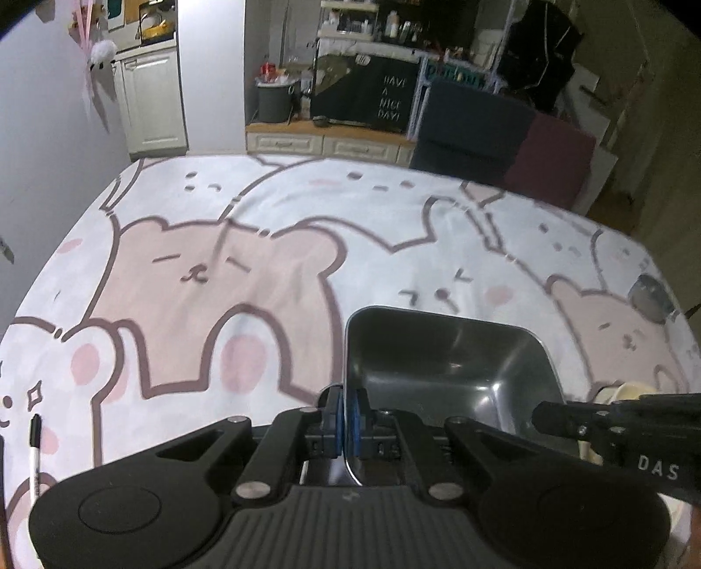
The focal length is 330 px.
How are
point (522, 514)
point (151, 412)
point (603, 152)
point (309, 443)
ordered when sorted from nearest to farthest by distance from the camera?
point (522, 514) < point (309, 443) < point (151, 412) < point (603, 152)

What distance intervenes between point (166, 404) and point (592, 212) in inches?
114.45

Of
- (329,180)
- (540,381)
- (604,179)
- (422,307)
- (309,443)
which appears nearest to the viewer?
(309,443)

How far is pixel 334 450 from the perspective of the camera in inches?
4.13

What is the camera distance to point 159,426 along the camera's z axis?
238 mm

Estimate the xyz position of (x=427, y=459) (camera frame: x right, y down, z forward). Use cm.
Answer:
(1.9, 3.3, 7.2)

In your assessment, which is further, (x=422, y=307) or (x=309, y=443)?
(x=422, y=307)

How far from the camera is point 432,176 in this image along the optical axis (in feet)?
1.76

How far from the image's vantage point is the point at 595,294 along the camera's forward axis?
1.358 ft

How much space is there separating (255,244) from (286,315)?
0.377 ft

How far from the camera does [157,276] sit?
333mm

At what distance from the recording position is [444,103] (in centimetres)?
88.9

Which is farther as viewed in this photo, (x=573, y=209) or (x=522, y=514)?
(x=573, y=209)

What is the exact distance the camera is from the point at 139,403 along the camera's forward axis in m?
0.25

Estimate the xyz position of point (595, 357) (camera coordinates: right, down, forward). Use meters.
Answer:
(0.322, 0.050, 0.339)

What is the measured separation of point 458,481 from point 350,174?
0.52 m

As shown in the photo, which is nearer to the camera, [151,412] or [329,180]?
[151,412]

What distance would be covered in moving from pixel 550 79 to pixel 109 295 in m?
2.20

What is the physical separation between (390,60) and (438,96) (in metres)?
0.93

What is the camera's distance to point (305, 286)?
348 millimetres

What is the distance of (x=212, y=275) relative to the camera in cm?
34.3

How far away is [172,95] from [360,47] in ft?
3.98

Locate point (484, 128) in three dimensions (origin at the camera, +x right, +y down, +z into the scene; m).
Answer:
(0.472, -0.669, 0.934)
